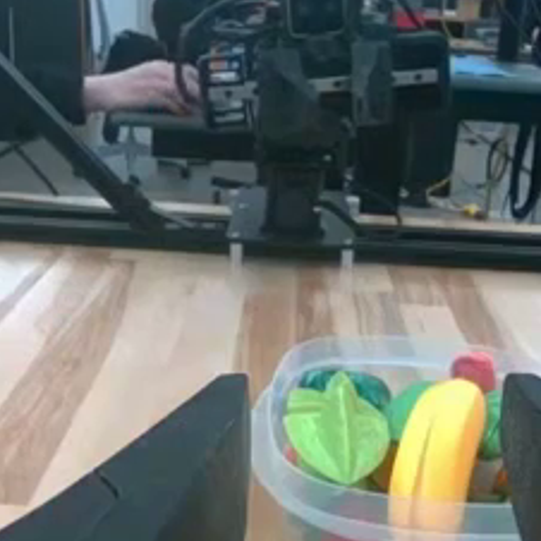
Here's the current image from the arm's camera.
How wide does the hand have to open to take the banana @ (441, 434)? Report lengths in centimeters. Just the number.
3.3
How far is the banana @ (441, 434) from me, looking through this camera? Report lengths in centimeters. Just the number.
34.2
